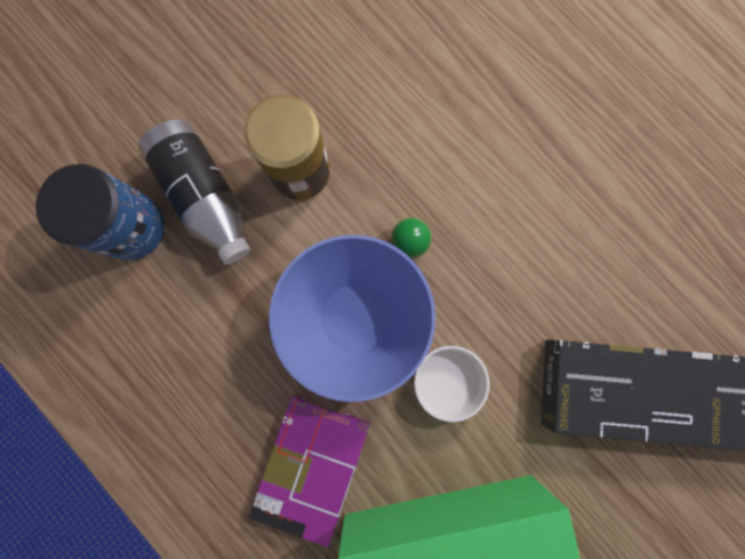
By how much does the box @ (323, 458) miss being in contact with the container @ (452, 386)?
About 56 millimeters
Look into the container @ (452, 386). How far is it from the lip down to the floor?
About 25 millimeters
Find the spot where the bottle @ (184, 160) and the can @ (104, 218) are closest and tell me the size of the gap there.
About 18 millimeters
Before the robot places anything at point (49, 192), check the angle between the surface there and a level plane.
About 0°
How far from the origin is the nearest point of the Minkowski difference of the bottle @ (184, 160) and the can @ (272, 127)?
About 39 millimeters
